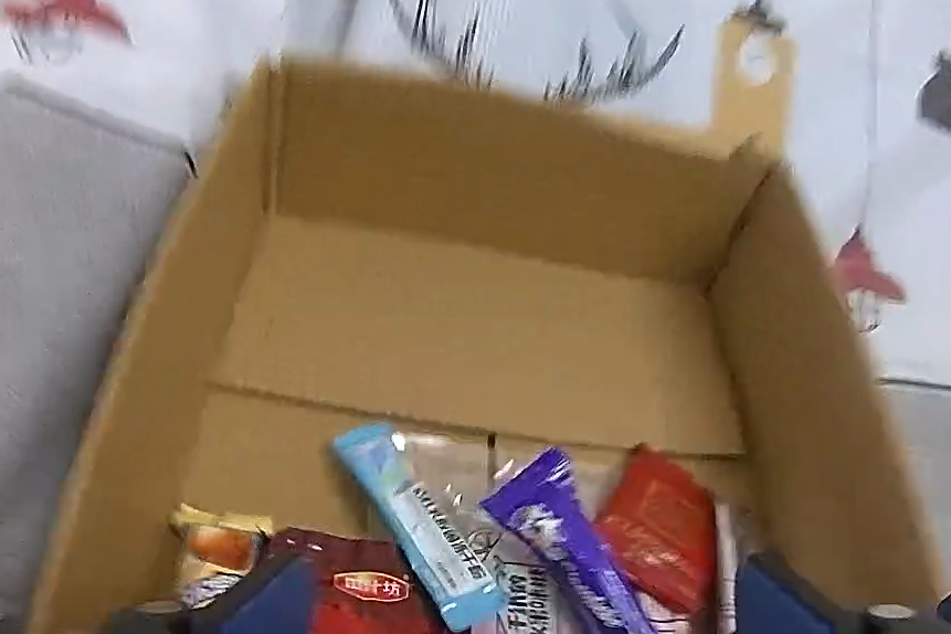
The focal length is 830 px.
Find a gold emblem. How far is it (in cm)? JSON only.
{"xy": [658, 543], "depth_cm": 34.4}
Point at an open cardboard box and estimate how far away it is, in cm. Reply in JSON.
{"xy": [819, 339], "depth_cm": 36.7}
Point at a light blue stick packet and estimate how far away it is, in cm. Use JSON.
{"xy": [421, 527], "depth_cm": 31.0}
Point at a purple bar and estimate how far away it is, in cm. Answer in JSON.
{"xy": [598, 604], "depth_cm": 29.8}
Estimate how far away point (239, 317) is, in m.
0.384
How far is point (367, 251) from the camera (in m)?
0.436
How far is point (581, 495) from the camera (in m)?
0.369
